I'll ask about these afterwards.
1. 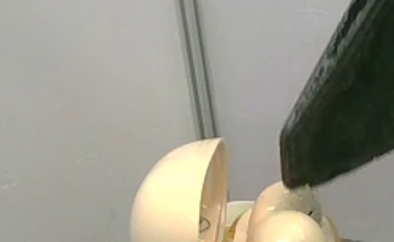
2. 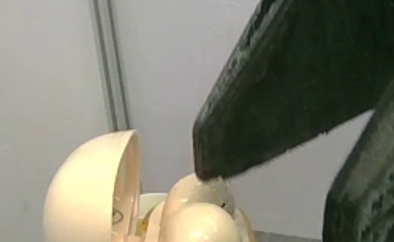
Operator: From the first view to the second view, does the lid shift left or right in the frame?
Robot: left
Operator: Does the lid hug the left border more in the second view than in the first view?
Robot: yes
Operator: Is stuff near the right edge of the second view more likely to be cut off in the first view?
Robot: yes
